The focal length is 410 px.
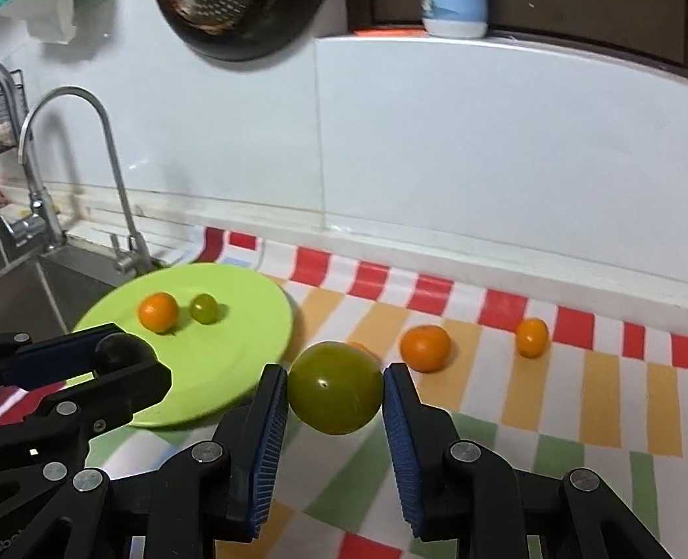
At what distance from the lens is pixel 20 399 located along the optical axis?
0.913ft

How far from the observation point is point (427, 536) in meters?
0.067

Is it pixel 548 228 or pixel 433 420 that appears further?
pixel 548 228

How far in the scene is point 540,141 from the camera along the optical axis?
1.011 ft

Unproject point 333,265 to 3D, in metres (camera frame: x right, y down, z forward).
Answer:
(-0.012, -0.015, 0.436)

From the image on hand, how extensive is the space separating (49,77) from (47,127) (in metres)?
0.107

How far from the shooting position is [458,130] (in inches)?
13.18

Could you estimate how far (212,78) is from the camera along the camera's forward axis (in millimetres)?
401

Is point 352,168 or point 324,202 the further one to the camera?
point 324,202

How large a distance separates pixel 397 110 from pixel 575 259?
0.726 feet

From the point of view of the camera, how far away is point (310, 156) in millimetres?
409

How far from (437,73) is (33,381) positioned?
0.356 metres

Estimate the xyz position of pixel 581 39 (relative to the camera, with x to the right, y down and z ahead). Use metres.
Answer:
(0.232, -0.230, 0.292)

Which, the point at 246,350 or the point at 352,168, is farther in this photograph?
the point at 352,168

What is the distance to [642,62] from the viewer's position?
27.0cm

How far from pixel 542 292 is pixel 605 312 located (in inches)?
2.79

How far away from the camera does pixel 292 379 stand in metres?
0.118

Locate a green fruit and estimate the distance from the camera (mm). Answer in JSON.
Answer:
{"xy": [335, 387], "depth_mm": 111}
